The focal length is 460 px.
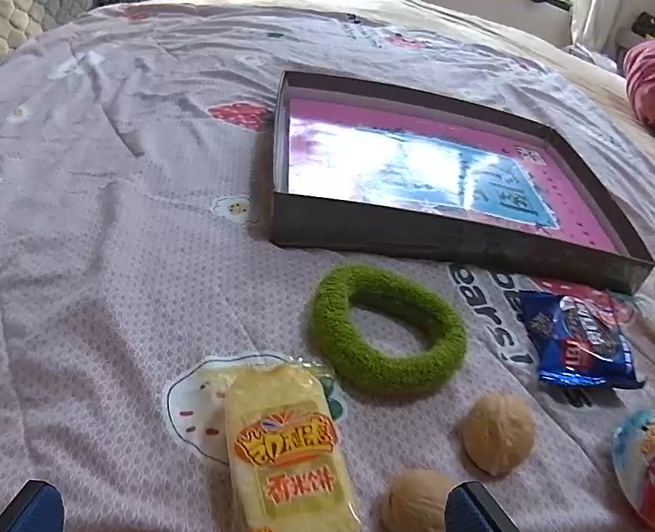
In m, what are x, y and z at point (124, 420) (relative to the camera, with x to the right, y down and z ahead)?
(-0.081, 0.060, 0.163)

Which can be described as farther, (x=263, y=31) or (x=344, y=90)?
(x=263, y=31)

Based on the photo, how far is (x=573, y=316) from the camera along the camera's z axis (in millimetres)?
241

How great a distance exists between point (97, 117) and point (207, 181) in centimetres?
15.9

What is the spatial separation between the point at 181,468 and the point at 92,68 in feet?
1.655

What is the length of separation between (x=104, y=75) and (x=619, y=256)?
20.98 inches

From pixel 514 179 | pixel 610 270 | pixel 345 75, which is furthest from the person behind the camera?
pixel 345 75

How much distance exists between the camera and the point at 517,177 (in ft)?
1.339

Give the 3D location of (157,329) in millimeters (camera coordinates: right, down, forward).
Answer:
(-79, 28, 202)

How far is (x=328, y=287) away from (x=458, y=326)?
0.221 ft

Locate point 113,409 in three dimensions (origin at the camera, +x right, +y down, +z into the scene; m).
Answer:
(-0.087, 0.057, 0.165)

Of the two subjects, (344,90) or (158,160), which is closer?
(158,160)

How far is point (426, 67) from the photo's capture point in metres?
0.596

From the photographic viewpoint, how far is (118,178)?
0.977ft

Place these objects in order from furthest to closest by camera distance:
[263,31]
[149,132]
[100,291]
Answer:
1. [263,31]
2. [149,132]
3. [100,291]

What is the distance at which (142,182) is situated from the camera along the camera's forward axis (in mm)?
298

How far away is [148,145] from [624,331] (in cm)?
38.2

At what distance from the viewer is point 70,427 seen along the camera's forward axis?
0.155 metres

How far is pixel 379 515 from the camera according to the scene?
0.155m

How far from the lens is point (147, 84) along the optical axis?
43.9cm

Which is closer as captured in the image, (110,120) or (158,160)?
(158,160)

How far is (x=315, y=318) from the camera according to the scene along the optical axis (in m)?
0.212

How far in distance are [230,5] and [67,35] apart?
331 mm
